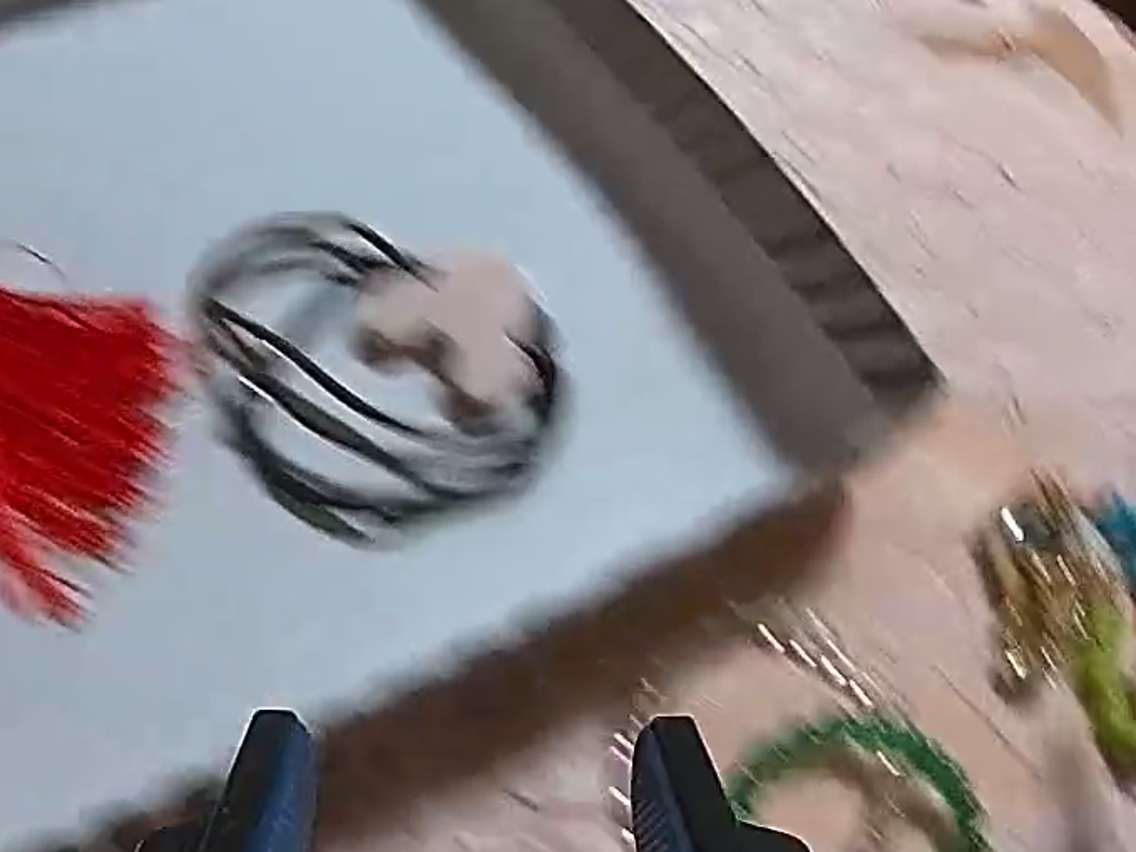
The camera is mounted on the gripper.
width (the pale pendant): 7cm.
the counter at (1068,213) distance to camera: 29cm.
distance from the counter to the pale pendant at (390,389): 24cm.
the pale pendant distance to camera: 21cm.
